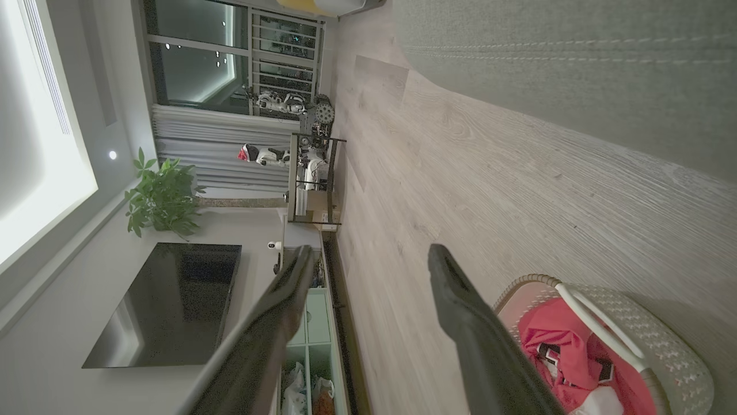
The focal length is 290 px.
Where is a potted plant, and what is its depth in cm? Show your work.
Pixel: (162, 199)
Endpoints: (128, 190), (197, 202)
Span in pixels = √((197 − 128)² + (202 − 190)²) = 70 px
Real span ≈ 82.5 cm
Distance = focal length × real span ÷ span in pixels = 290 × 82.5 ÷ 70 = 341.8 cm
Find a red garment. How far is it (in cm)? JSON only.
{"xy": [551, 324], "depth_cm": 39.3}
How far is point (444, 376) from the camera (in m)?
0.871
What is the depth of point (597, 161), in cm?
45.5
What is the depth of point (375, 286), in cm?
157.0
